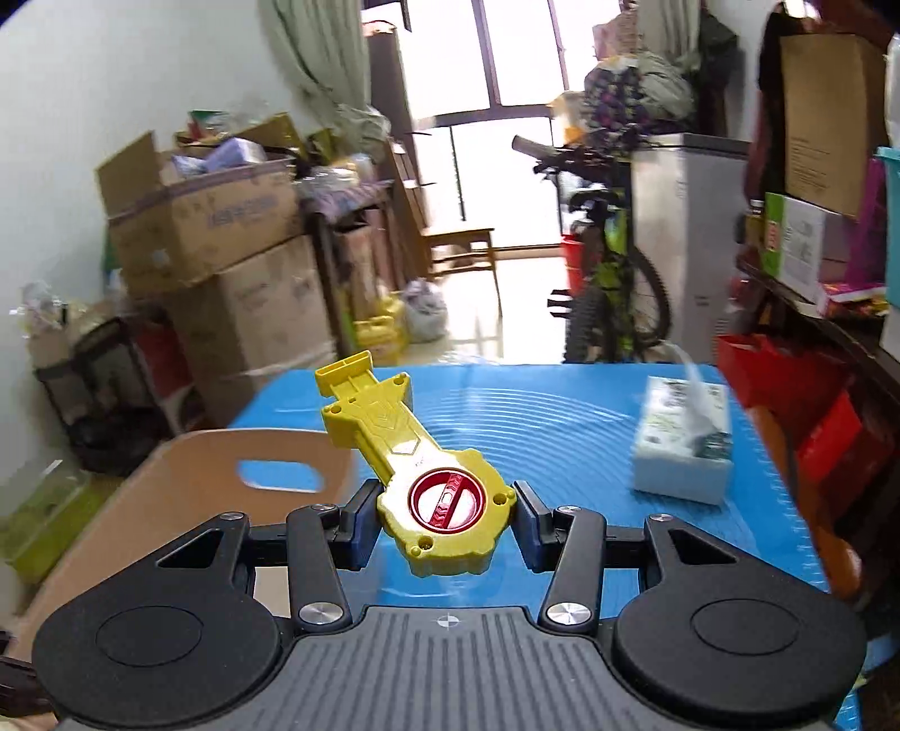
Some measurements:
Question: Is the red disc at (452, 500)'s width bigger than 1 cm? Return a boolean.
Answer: True

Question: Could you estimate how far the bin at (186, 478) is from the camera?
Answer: 31.1 cm.

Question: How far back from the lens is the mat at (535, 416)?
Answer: 47.3 cm.

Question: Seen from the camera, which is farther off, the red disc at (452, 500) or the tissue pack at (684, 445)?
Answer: The tissue pack.

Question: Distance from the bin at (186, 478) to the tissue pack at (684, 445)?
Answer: 42.7 cm.

